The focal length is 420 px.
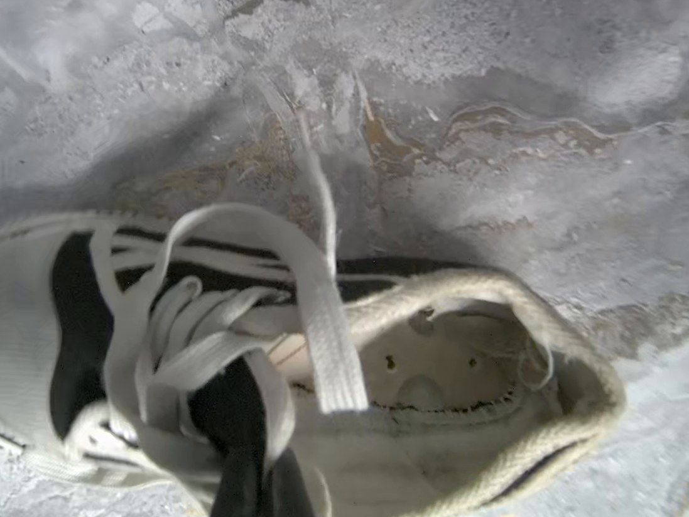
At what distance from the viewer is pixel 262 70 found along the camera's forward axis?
0.180 m

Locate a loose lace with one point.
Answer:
(328, 330)

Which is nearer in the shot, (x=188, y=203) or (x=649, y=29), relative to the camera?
(x=188, y=203)

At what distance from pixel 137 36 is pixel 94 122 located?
1.56 inches

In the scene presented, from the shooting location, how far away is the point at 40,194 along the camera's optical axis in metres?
0.159

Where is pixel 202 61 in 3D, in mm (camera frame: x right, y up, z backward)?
(-63, 81, -173)

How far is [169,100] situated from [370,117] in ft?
0.297

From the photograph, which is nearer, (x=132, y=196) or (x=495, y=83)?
(x=132, y=196)

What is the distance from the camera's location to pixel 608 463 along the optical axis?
0.244 meters

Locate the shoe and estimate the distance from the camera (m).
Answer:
[5,330], 0.151 m

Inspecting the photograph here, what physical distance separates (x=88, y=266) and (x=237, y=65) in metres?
0.102

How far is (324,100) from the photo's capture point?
0.189 metres

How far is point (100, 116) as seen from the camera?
0.163 metres

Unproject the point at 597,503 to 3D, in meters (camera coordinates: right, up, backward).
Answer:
(0.122, -0.114, -0.244)

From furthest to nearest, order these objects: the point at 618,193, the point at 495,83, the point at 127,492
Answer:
1. the point at 618,193
2. the point at 495,83
3. the point at 127,492

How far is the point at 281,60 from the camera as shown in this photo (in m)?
0.182

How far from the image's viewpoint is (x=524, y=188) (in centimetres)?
21.9

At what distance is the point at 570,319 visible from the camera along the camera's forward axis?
0.231m

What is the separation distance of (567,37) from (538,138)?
46 mm
